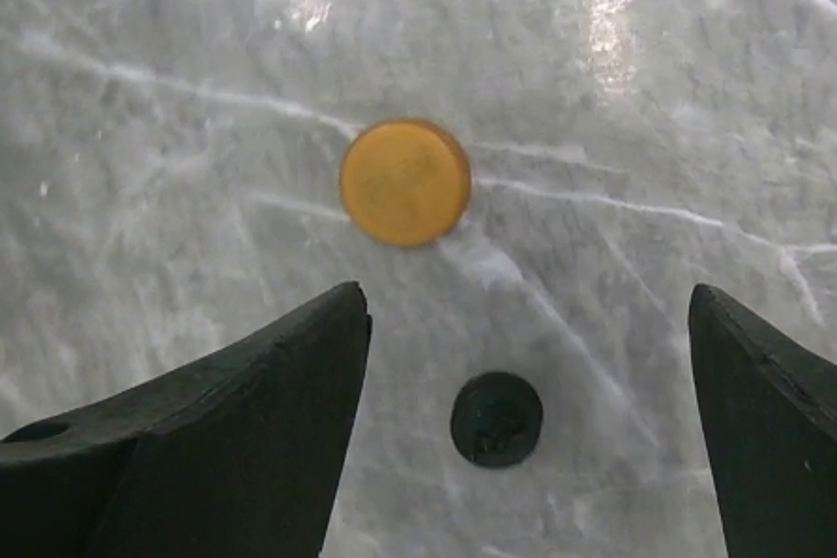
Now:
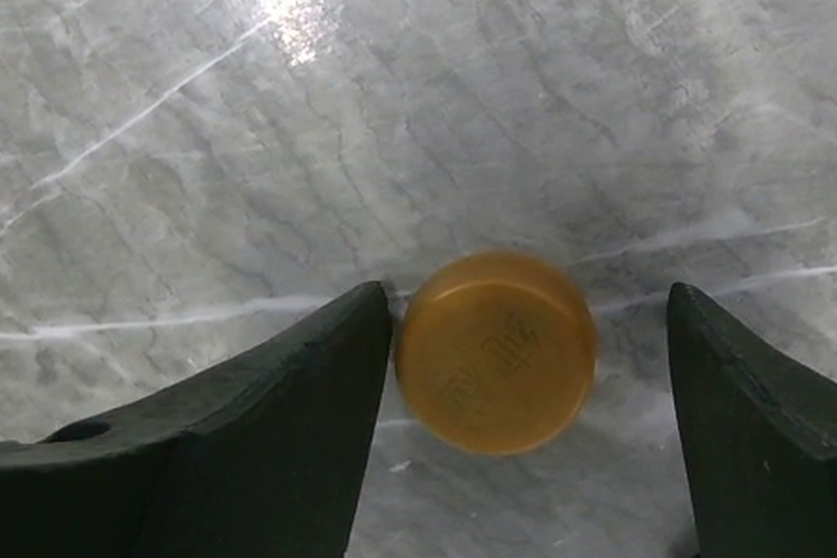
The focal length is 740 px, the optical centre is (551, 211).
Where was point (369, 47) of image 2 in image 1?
out of view
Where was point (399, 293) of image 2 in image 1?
[358, 125]
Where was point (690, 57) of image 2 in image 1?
[582, 46]
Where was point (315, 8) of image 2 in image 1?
out of view
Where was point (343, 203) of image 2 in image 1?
[347, 57]
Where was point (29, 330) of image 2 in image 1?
[110, 65]
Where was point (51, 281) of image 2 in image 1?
[141, 39]
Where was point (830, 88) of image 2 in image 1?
[655, 93]
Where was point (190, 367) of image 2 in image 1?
[204, 127]
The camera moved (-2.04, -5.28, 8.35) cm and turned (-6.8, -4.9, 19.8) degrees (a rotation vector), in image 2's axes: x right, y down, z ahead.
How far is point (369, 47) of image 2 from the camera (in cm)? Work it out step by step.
Same point in image 1: out of view, so can't triangulate
Estimated depth ≈ 14.0 cm
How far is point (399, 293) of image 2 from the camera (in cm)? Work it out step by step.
Same point in image 1: (358, 125)
Lens distortion: small
With the camera's turn undone = (358, 125) rotated by (6.8, 4.9, -19.8) degrees = (388, 99)
Parallax in y = 99 - 293 = -194 px
Pixels from centre = 99 - 211 = -112 px
Depth = (focal length * move down - pixels from centre * move ahead) / parallax = (740 * (-5.28) - (-112) * 8.35) / (-194) = (-3907.2 - (-935.2)) / (-194) = -2972 / (-194) = 15.3 cm
